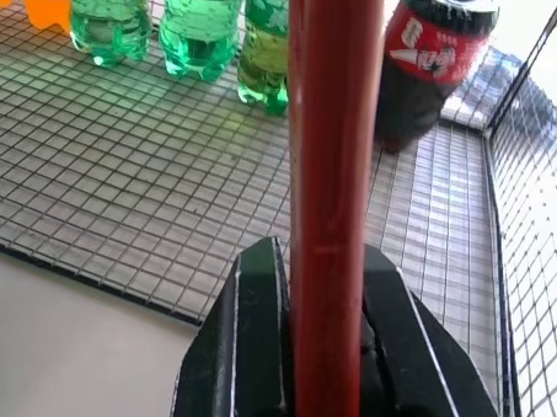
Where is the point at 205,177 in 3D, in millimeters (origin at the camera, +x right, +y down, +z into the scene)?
(-45, -19, 298)

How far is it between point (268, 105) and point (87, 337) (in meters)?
0.21

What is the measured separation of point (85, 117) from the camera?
315mm

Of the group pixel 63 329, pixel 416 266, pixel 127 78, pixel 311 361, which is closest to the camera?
pixel 311 361

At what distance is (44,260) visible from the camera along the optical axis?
23.0 cm

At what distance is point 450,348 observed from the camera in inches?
2.63

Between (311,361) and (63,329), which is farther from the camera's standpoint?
(63,329)

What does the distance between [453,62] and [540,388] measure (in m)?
0.18

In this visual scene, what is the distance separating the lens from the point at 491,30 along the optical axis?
0.29m

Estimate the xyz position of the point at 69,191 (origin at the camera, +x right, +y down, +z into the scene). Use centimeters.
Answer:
(-11.7, -1.0, 26.5)

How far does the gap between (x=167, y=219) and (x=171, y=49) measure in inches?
5.69

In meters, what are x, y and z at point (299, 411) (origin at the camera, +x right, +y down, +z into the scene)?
(0.002, 0.024, 0.057)

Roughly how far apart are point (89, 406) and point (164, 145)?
17.3cm

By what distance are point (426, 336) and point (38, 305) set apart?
7.76 inches

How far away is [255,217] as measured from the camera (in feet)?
0.93

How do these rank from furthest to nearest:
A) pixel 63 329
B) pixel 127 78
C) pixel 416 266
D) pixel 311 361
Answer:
1. pixel 127 78
2. pixel 416 266
3. pixel 63 329
4. pixel 311 361

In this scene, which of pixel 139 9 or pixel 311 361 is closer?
pixel 311 361

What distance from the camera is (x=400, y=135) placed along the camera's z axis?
33.9 centimetres

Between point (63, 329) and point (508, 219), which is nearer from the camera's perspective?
point (63, 329)

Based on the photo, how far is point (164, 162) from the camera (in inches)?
11.82

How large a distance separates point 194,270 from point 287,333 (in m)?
0.18

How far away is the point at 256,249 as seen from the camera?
0.08 meters

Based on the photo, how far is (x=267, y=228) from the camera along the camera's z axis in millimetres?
278
